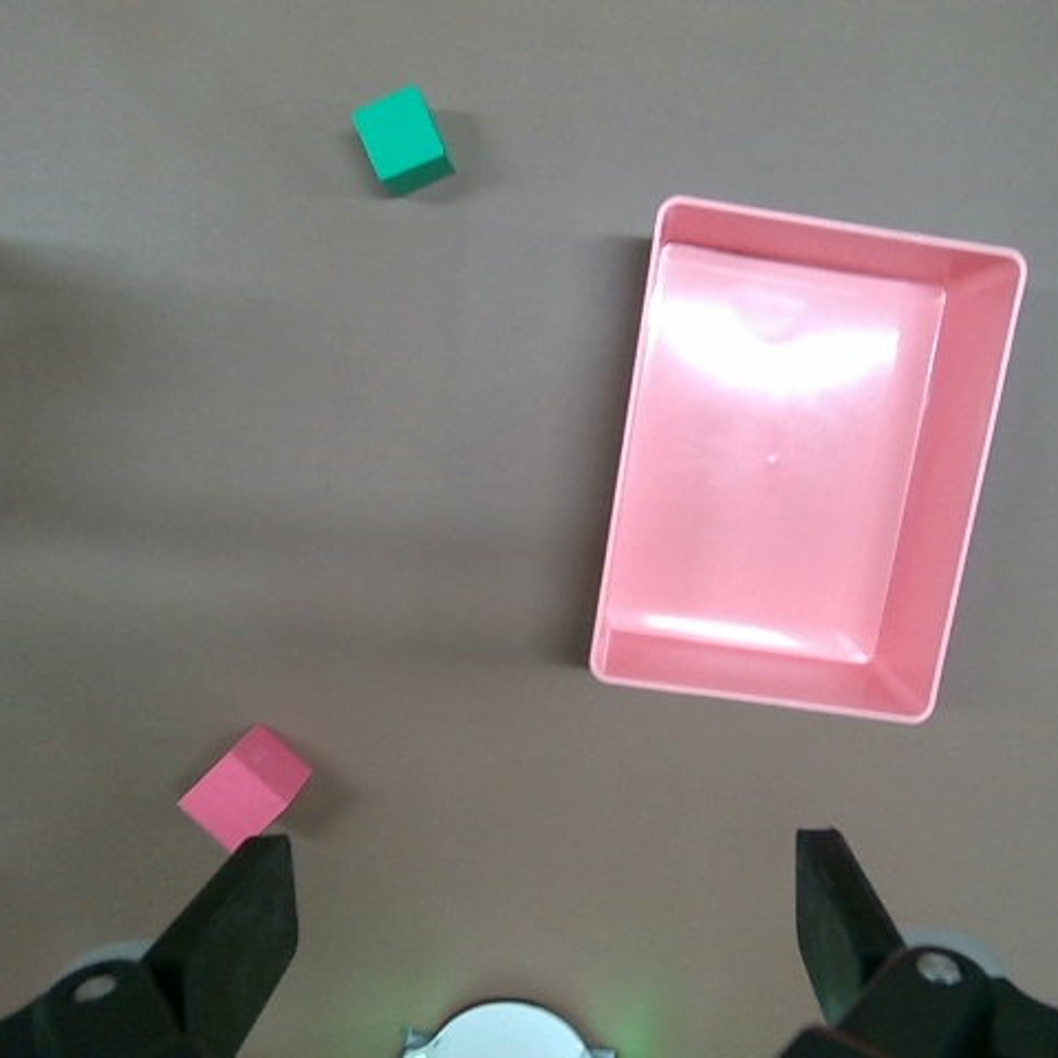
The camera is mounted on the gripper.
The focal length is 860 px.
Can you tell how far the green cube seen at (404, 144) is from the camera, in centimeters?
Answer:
57.7 cm.
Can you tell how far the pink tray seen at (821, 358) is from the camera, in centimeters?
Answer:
65.1 cm.
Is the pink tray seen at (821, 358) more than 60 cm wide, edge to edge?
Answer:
Nope.
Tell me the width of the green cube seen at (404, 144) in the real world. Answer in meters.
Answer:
0.050 m.
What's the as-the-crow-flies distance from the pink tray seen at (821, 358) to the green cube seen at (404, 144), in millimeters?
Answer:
337 mm.
